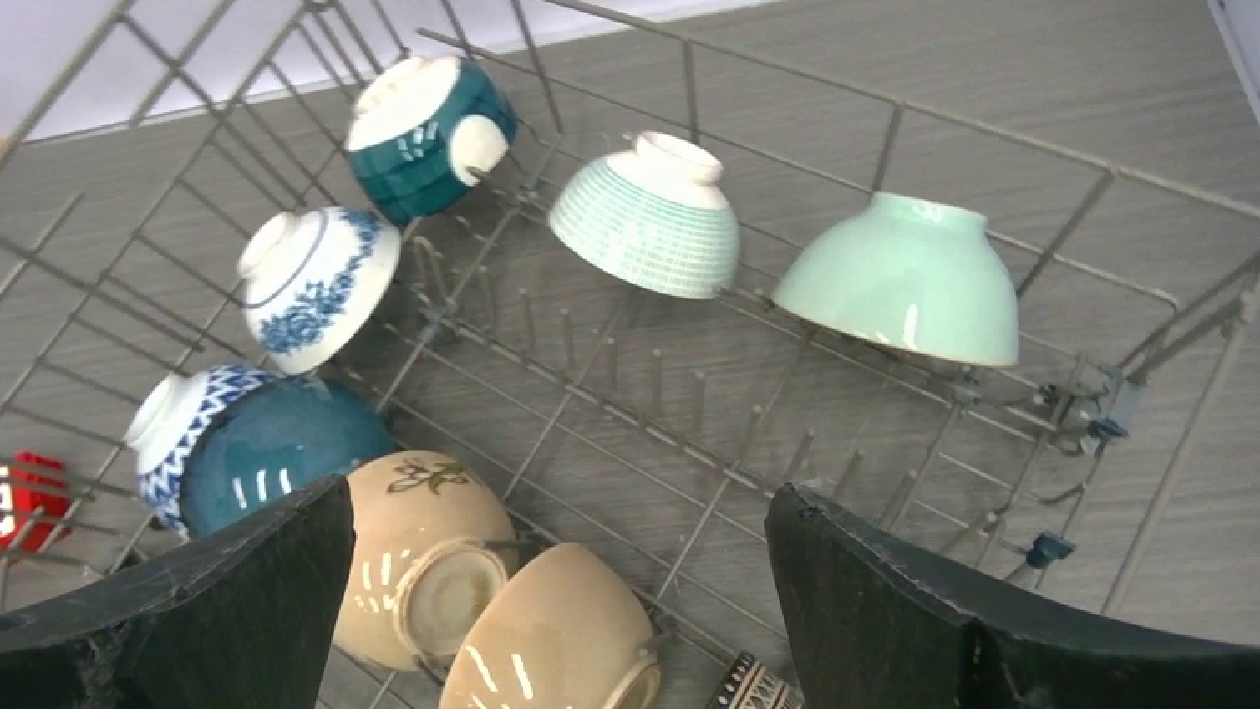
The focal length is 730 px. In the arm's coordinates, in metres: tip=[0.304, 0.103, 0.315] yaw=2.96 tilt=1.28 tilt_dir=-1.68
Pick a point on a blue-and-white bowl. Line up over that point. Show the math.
Blue-and-white bowl: pixel (318, 263)
Spot straight below the gripper: (687, 633)
Error right in the image: about -0.188 m
Error up in the image: about 0.197 m
Image right, in the arm's axes = (cos(yaw), sin(yaw)) = (cos(2.96), sin(2.96)) = (-0.984, 0.181)
Image up, in the arm's axes = (-sin(yaw), cos(yaw)) = (-0.181, -0.984)
Move = error right * image right + error up * image up = -0.188 * (-0.984, 0.181) + 0.197 * (-0.181, -0.984) = (0.149, -0.228) m
New position = tip + move = (0.304, 0.103) + (0.149, -0.228) = (0.453, -0.125) m
Length of the move = sqrt(0.149^2 + (-0.228)^2) = 0.272 m
Lined up before moving (within 0.02 m)? 0.272 >= 0.02, so no
